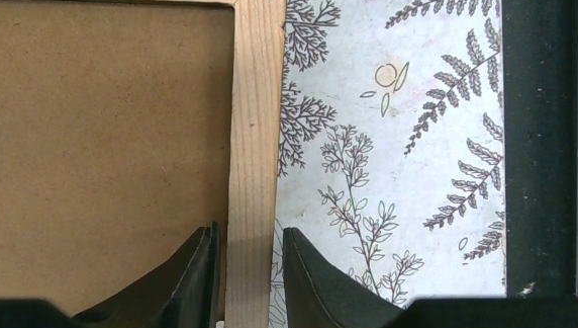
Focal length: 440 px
Input: How much farther than the surface at (304, 272) is the surface at (548, 28) from the camera, in cm?
Output: 5.8 cm
